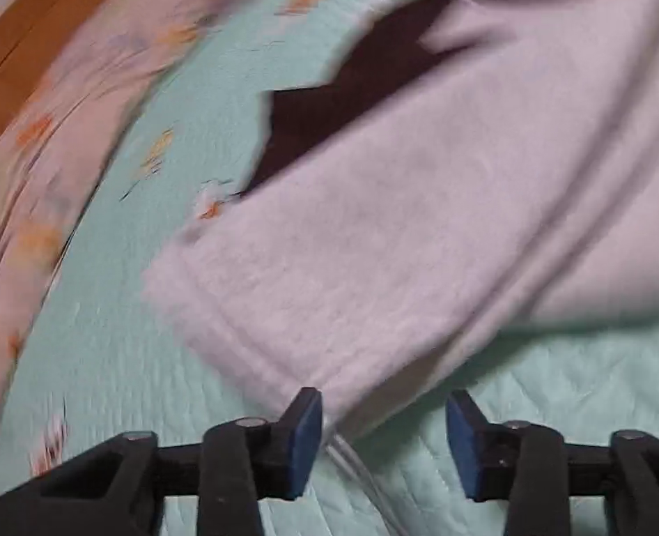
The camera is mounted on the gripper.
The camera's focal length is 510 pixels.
**Tell me how far into the scene the sweatshirt at pixel column 455, row 214 sits, measured from the camera.**
18.5cm.

**Tell me how far into the scene the pillow at pixel column 107, row 54 sits, measured from the camera.**
106.7cm.

**Tell me how far into the scene the spot at column 183, row 170 sits, measured from the camera.**
58.5cm.

**Tell me how far into the scene the spot at column 109, row 455 sits, measured from the camera.**
8.0cm.

